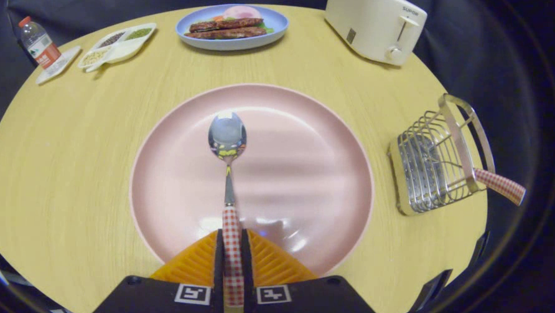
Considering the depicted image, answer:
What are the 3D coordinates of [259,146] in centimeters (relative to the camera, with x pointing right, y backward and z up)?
(-1.6, -18.1, 1.1)

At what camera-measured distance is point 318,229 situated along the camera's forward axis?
0.151 meters

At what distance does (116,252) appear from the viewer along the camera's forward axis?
112 millimetres

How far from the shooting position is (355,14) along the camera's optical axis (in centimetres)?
23.9

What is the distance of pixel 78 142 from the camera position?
0.495ft

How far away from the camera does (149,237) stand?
0.110 metres

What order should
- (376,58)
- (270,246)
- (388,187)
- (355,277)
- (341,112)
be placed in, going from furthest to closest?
(376,58)
(341,112)
(388,187)
(355,277)
(270,246)

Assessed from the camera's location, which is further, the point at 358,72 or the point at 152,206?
the point at 358,72

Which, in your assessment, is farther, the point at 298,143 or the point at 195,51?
the point at 195,51

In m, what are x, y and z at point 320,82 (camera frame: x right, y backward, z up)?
(0.062, -0.253, 0.113)

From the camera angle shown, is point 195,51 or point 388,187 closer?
point 388,187

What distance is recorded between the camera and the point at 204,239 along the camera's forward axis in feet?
0.385

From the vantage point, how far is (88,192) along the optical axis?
0.423 feet

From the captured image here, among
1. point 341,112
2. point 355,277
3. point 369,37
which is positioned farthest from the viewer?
point 369,37

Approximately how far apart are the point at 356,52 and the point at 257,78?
209mm

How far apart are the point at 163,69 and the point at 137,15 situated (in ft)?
1.583

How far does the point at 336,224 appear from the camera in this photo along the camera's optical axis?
155 millimetres

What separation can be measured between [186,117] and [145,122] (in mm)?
60

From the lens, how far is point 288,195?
16.3cm

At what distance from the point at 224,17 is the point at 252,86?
0.271m

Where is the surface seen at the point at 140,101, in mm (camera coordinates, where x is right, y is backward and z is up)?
(-165, -194, 76)

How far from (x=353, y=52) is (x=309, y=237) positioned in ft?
1.182

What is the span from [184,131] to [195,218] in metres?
0.090
